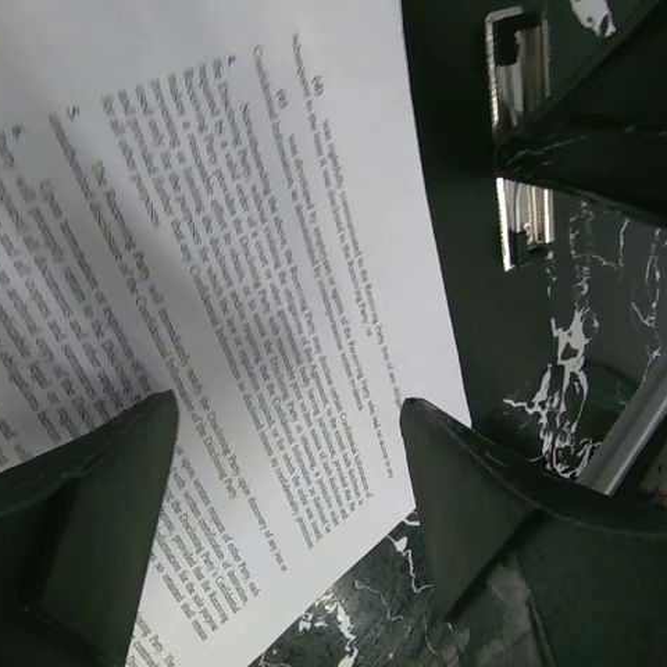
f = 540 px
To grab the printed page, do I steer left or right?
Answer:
left
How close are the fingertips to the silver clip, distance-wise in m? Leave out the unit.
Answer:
0.166
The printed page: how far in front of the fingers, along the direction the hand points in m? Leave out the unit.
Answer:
0.030
